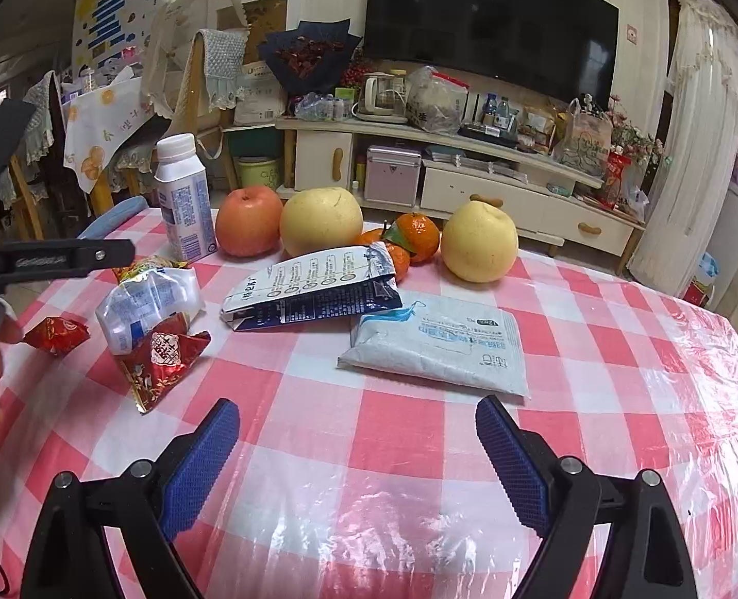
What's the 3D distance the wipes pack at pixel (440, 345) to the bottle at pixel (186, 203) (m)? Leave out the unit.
0.268
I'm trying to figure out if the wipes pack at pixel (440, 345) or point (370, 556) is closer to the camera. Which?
point (370, 556)
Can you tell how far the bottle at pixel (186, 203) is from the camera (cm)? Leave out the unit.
26.6
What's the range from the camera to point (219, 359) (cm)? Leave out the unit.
21.2
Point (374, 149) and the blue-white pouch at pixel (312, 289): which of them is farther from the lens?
point (374, 149)
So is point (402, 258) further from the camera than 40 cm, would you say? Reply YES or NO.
NO
